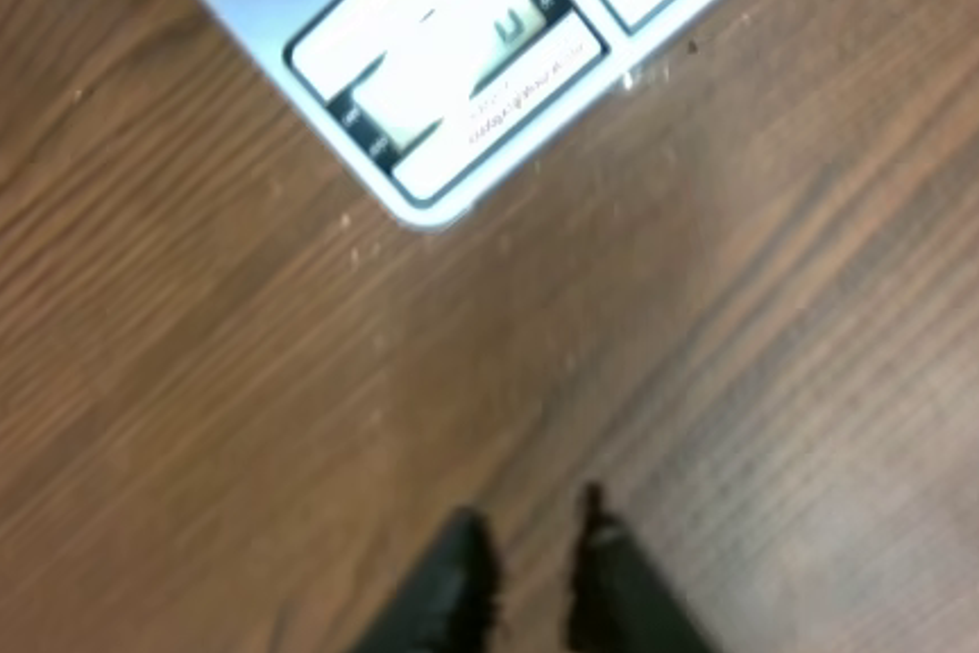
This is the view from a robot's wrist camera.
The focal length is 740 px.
### In this picture, the scale seen at (443,1) is left of the gripper or right?
left

### Does the TCP fall short of the scale seen at (443,1) after 70mm along its heading? Yes or no?
yes

